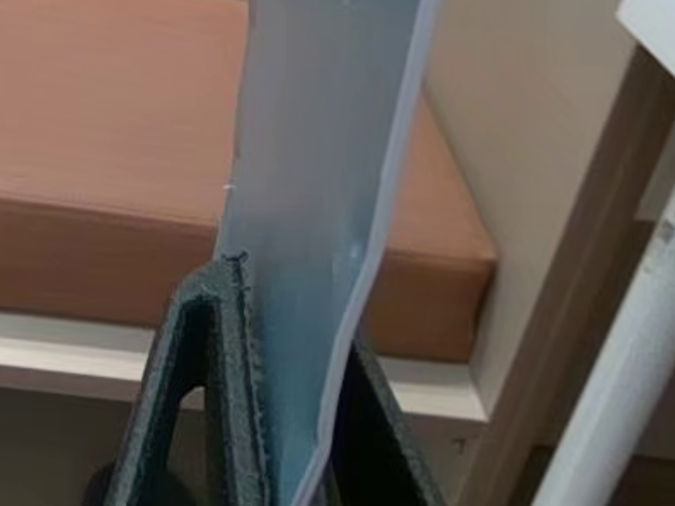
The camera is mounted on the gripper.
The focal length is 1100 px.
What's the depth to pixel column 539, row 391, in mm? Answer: about 731 millimeters
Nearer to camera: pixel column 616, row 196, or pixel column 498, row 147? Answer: pixel column 616, row 196
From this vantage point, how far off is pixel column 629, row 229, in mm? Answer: about 680 millimeters
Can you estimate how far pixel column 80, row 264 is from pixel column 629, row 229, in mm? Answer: about 334 millimeters
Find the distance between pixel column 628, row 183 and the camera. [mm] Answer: about 662 millimeters
